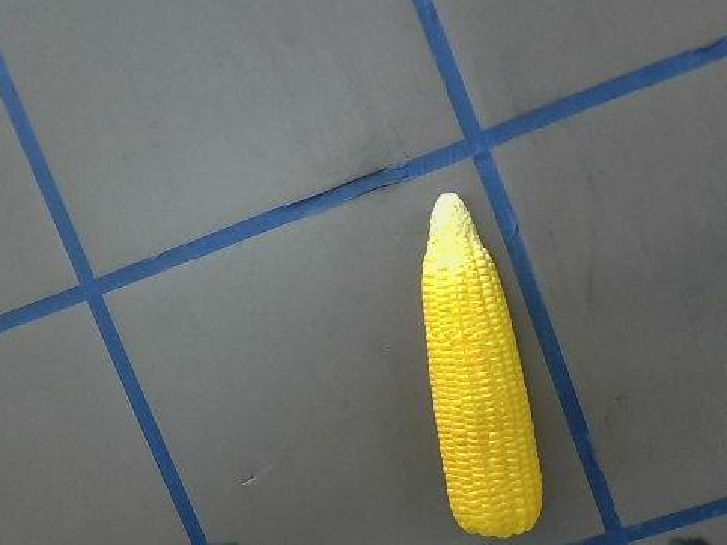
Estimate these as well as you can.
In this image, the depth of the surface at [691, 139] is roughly 37 cm.
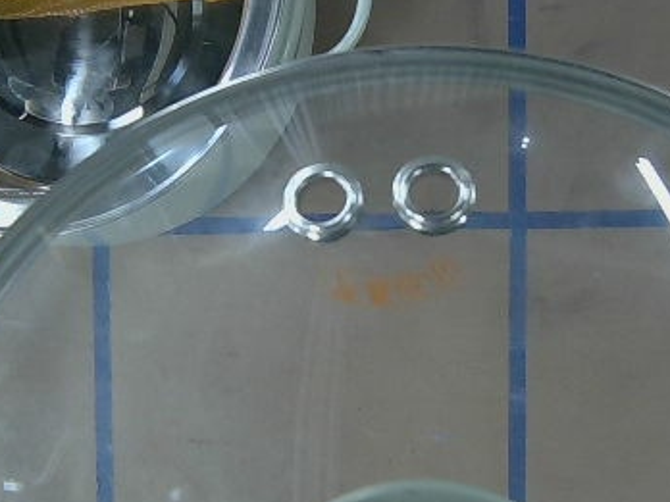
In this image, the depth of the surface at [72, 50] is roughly 47 cm.
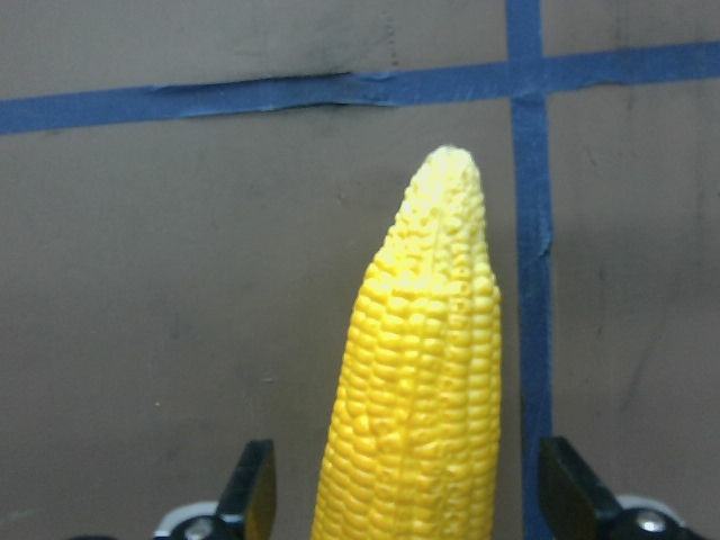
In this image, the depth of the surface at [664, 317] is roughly 16 cm.
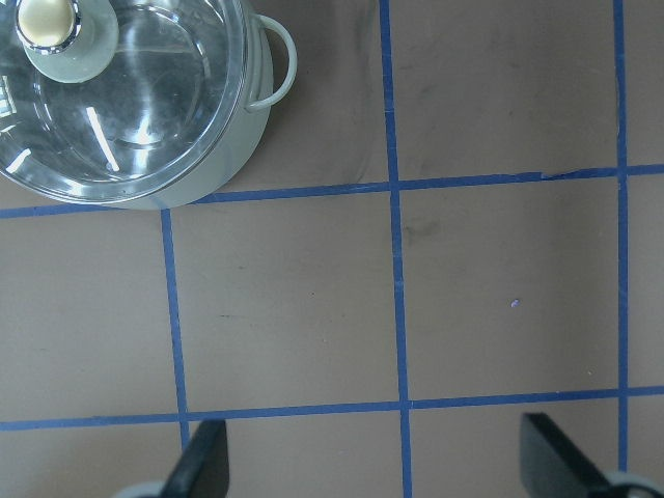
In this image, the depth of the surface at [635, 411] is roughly 52 cm.
